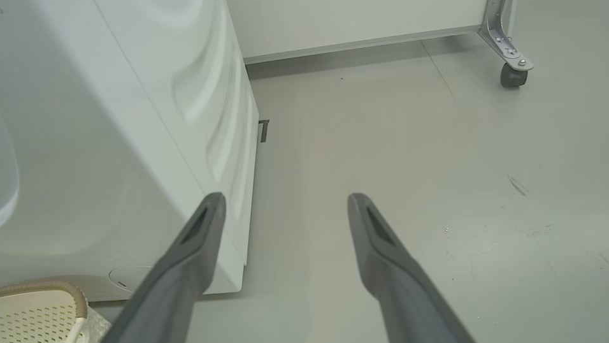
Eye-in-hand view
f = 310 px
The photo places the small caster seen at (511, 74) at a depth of 69.4 cm.
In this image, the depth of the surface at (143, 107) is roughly 23.9 cm.
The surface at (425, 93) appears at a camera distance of 74.6 cm.
